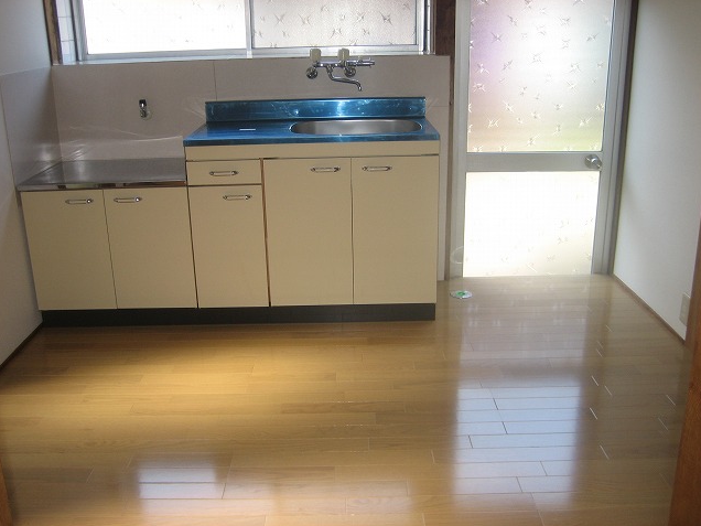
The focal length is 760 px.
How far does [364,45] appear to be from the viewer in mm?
4023

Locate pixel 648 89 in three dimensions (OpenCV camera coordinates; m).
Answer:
(1.50, -0.87, 3.83)

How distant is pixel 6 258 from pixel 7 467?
112cm

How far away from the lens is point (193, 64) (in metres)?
3.88

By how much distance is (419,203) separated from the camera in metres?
3.55

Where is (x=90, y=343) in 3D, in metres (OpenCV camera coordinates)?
(-1.24, 0.38, 3.62)

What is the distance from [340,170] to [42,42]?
166 cm

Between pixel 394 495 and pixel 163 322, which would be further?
pixel 163 322

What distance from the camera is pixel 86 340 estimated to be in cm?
365

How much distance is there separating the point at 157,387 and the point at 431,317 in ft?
4.53

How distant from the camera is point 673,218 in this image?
3.58 metres

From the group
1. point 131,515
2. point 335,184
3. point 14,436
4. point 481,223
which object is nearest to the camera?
point 131,515

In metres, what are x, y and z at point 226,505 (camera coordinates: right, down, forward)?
(-0.39, 0.77, 2.41)

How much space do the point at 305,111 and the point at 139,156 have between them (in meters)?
0.92

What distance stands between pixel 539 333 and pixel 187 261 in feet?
5.62

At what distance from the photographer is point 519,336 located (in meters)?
3.58

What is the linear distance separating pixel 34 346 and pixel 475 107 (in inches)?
99.9

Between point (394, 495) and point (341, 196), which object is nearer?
point (394, 495)

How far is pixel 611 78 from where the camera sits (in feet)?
13.2

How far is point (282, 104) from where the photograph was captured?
12.9 ft

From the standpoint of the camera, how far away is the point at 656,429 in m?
2.79

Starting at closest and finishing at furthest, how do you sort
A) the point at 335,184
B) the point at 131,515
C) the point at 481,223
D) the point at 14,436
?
the point at 131,515
the point at 14,436
the point at 335,184
the point at 481,223

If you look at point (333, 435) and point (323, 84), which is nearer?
point (333, 435)
